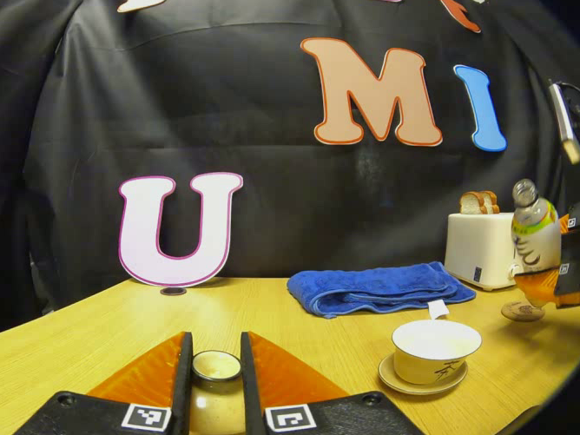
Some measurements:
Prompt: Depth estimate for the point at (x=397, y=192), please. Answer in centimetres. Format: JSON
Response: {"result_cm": 64.1}

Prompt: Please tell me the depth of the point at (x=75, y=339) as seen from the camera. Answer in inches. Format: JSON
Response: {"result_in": 9.0}

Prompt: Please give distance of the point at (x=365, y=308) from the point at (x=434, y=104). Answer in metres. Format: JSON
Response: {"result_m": 0.589}

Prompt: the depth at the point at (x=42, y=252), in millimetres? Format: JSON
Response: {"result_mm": 466}

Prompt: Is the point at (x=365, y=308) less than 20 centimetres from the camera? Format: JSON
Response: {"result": false}

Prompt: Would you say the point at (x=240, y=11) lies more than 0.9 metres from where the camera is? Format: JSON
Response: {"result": false}

